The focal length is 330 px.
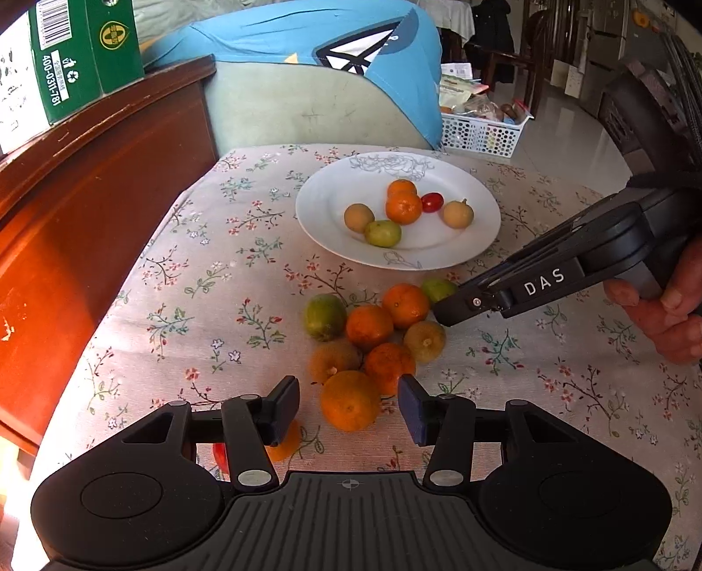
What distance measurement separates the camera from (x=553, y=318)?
230 millimetres

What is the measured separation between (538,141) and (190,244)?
1.973 meters

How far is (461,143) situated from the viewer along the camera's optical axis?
1.162 metres

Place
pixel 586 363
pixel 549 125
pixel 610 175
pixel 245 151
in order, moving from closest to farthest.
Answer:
pixel 586 363 → pixel 245 151 → pixel 610 175 → pixel 549 125

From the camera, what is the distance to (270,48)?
0.311 meters

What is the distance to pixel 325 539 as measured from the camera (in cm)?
4.5

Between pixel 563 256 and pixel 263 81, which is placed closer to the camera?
pixel 563 256

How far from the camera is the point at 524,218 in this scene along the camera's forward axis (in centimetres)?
31.4

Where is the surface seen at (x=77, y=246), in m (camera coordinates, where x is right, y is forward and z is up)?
(-0.240, 0.208, 0.050)

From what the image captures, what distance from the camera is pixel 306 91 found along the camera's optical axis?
359 mm

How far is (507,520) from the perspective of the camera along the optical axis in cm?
4.5

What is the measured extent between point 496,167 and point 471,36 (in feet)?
7.341

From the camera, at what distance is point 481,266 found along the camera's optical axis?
0.883 ft

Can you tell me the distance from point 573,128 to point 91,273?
298.6 centimetres

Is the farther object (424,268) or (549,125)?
(549,125)

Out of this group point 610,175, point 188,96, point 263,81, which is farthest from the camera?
point 610,175

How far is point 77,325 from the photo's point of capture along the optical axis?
21.6cm

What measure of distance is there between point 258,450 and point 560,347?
0.753 ft

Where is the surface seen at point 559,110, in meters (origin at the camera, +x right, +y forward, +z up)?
(1.984, 2.258, 1.852)

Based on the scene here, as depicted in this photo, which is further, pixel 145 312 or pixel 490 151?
pixel 490 151

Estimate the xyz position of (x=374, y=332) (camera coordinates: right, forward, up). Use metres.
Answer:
(0.014, 0.202, -0.018)

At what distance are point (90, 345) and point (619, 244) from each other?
0.361 metres

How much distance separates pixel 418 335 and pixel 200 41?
0.462 meters
